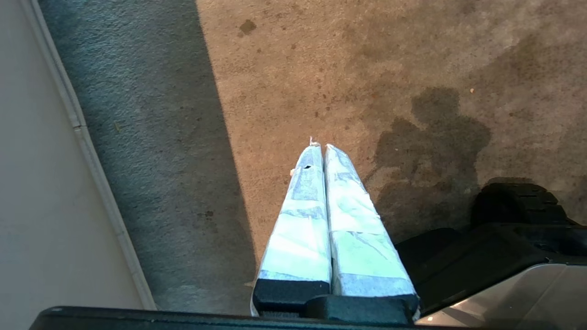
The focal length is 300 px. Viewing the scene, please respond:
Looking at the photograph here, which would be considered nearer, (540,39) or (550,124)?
(540,39)

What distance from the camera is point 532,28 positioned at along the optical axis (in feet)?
1.418

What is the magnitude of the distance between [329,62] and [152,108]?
30.1 cm

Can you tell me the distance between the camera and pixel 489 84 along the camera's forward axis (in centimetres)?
46.0

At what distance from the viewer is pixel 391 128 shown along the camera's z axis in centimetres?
49.1

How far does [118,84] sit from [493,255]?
22.74 inches

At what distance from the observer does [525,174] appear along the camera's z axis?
50.7 cm

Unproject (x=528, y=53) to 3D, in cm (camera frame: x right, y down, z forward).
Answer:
(35.5, -18.1, 44.3)

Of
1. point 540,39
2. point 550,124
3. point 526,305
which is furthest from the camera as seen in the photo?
point 550,124

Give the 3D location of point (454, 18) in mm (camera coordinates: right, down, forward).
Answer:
(236, -228, 432)

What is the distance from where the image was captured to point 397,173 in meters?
0.516

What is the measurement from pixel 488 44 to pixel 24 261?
0.614 metres

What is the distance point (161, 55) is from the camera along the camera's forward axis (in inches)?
18.29

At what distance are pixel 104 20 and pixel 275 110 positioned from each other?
0.966ft

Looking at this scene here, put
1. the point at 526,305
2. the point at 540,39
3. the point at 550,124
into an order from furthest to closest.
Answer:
the point at 550,124 > the point at 540,39 > the point at 526,305

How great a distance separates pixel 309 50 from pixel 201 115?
0.674 ft

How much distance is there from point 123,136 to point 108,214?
187 millimetres

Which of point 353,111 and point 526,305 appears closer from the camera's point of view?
point 526,305

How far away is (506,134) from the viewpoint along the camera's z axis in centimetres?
48.6

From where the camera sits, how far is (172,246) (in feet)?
1.901

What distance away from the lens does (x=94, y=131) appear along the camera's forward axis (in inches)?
20.02

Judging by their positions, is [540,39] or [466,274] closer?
[466,274]

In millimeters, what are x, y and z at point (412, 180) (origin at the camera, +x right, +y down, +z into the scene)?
(206, 14, 519)
